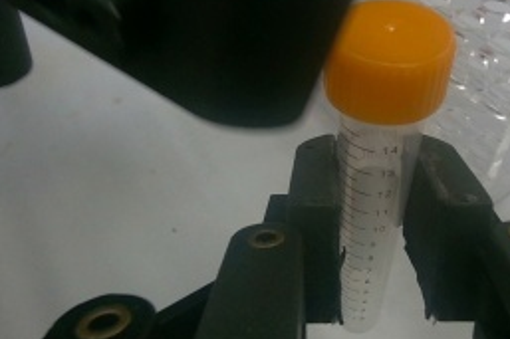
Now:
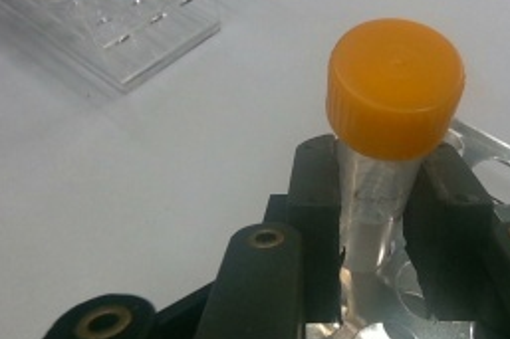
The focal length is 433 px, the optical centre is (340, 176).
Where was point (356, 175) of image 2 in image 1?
moved
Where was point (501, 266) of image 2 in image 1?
on the gripper
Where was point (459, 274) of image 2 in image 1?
on the gripper
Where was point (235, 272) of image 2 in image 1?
on the gripper
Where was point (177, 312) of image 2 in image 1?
on the gripper
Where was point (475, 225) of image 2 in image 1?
on the gripper
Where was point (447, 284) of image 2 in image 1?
on the gripper
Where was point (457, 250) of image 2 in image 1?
on the gripper
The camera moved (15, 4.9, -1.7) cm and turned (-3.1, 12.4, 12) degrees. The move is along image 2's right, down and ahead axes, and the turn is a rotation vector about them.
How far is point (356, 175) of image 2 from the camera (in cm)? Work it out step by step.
In image 1: it moved, so can't triangulate
Depth by eye ~ 7.5 cm
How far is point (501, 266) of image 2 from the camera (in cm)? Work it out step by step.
In image 1: it moves with the camera, so can't triangulate
Depth by eye ~ 6.9 cm
